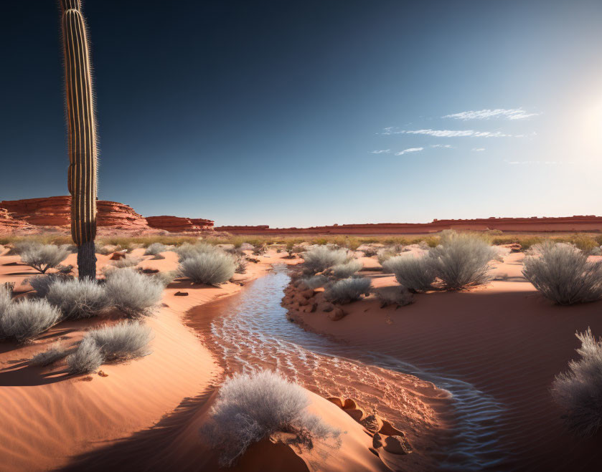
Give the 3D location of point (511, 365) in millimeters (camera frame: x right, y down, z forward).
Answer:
(3444, 2140, 5027)

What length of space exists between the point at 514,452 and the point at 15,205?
258 feet

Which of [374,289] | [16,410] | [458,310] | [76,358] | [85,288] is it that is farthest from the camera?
[374,289]

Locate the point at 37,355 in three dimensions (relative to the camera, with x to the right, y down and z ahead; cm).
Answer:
(-369, 168, 409)

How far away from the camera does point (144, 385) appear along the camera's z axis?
4.21m

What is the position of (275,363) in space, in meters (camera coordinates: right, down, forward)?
(-0.48, 2.42, 5.65)

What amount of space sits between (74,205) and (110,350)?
4639mm

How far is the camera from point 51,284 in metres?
6.62

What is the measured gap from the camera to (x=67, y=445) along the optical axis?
2971 millimetres

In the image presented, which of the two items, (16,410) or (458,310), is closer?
(16,410)

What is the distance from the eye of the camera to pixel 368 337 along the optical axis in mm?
7063

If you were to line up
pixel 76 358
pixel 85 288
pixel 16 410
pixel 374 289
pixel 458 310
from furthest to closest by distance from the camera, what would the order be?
pixel 374 289
pixel 458 310
pixel 85 288
pixel 76 358
pixel 16 410

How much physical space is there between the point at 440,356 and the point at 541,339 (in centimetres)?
165

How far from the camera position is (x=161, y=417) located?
3652 mm

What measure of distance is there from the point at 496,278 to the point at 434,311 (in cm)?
411

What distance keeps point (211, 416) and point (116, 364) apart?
2594 mm

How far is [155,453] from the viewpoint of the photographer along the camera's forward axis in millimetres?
2837

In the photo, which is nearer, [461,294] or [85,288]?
[85,288]

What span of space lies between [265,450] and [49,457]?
2.22 metres

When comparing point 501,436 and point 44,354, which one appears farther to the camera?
point 44,354

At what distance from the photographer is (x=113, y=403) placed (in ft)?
11.9

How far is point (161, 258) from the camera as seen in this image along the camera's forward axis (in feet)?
60.4

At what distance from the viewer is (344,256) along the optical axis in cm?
1567
